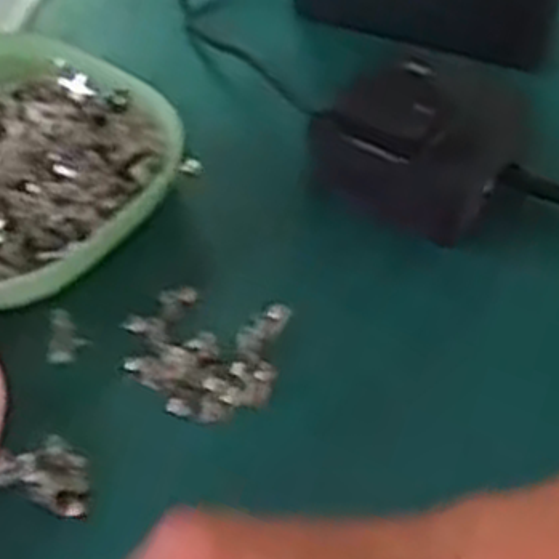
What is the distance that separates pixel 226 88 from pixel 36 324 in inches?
6.35

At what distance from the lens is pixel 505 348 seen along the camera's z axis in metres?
0.508

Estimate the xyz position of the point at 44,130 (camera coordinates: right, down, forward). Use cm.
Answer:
(-9.7, -6.1, 54.4)

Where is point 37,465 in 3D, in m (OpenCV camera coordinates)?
(-0.087, 0.067, 0.458)

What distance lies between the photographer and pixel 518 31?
24.27 inches

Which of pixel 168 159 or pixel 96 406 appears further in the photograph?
pixel 168 159

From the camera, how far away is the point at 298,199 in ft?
1.794

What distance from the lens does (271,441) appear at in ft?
1.564

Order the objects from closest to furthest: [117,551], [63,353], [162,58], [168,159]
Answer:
1. [117,551]
2. [63,353]
3. [168,159]
4. [162,58]

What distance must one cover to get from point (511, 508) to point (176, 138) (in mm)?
282

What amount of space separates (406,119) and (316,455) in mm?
148

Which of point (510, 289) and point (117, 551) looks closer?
point (117, 551)

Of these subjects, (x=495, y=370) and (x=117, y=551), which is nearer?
(x=117, y=551)

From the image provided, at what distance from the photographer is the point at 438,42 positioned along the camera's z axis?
0.627 metres

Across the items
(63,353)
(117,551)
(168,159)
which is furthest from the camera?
(168,159)

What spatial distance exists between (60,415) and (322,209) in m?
0.147

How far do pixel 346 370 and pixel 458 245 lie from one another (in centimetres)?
8.1

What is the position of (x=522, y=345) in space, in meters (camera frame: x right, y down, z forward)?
(0.100, 0.027, 0.508)

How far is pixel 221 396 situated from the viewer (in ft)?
1.578

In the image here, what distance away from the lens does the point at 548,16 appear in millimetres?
628

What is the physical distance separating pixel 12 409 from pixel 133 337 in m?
0.056

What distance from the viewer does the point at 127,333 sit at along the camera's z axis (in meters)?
0.504

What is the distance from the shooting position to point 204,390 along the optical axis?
0.482m
